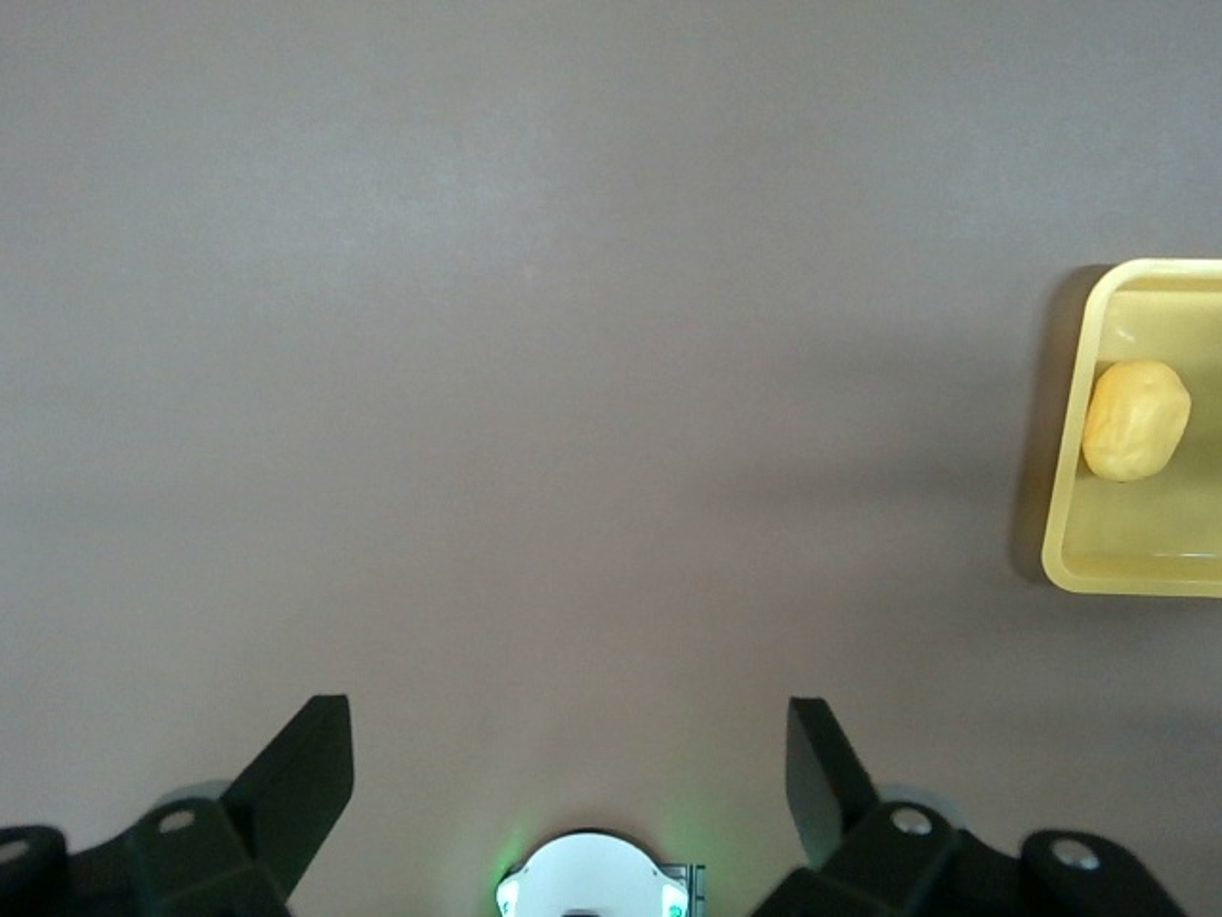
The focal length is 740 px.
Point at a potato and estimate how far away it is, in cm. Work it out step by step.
Position in the image: (1138, 409)
Edge pixels: (1117, 480), (1154, 361)
Size in the image = √((1154 - 1117)² + (480 - 361)²) = 125 px
True size ≈ 8.9 cm
Depth = focal length · true size / size in the image = 740 · 8.9 / 125 = 52.7 cm
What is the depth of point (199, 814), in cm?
10.8
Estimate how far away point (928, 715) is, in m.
0.644
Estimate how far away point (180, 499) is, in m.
0.642
